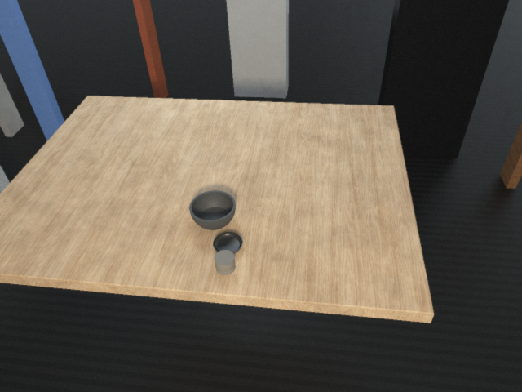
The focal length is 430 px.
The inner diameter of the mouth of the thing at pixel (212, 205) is 88 mm.
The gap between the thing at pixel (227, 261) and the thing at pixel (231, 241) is 5 mm.
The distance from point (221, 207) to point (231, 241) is 104 mm.
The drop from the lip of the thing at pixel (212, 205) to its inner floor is 35 mm.
